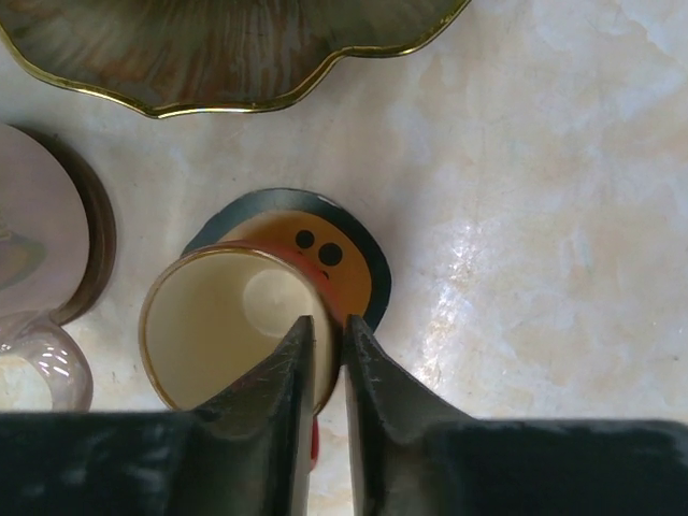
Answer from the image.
(1) How far away from the viewer does the point at (563, 79) sit?
Solution: 17.3 centimeters
(2) Which of the point at (233, 132) or the point at (409, 428) is the shorter distance from the camera?
Solution: the point at (409, 428)
(3) What distance is the point at (387, 339) from the camera at?
Solution: 19.8 centimeters
